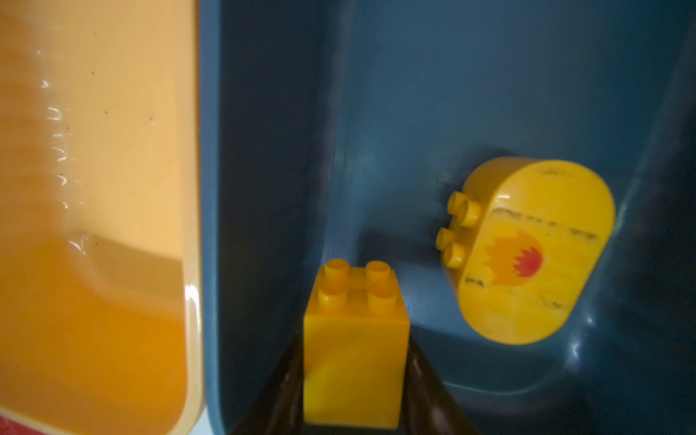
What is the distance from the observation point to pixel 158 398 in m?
0.109

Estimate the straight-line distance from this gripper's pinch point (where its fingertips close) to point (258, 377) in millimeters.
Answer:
38

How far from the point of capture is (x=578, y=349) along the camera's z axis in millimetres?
116

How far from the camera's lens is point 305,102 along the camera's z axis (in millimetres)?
97

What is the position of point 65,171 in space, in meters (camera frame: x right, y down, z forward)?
(-0.176, -0.021, 0.150)

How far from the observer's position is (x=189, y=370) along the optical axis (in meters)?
0.079

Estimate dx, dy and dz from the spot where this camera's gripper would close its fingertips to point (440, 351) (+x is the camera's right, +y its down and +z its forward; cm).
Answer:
(4.9, 2.1, 3.7)

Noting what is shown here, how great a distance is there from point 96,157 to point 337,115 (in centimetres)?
14.9

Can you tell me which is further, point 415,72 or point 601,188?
point 415,72

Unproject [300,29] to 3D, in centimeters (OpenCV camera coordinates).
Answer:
(-1.8, -5.8, 8.4)

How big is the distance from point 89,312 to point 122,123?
110mm

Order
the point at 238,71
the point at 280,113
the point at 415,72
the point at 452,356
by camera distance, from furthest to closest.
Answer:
1. the point at 452,356
2. the point at 415,72
3. the point at 280,113
4. the point at 238,71

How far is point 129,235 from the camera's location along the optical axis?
0.153m

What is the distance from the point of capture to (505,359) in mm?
126

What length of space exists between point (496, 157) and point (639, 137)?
5.2 centimetres

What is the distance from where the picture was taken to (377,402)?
0.256ft

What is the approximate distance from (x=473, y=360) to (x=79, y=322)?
0.225 m

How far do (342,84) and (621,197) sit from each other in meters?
0.127

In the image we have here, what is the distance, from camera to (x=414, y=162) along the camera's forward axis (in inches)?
4.50

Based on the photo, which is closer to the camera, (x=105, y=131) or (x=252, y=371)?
(x=252, y=371)

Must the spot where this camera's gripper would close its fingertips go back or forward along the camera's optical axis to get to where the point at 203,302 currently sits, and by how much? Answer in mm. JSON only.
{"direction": "back", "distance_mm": 23}

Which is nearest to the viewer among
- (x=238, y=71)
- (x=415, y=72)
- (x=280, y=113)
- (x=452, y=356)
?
(x=238, y=71)

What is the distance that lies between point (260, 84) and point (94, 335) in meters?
0.170

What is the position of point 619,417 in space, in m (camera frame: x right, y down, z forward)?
(0.109, 0.080, 0.099)

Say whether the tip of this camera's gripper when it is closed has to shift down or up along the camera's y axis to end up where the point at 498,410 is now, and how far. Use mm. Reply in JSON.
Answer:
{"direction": "down", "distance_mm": 47}

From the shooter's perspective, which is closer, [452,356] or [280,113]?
[280,113]

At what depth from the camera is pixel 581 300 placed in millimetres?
114
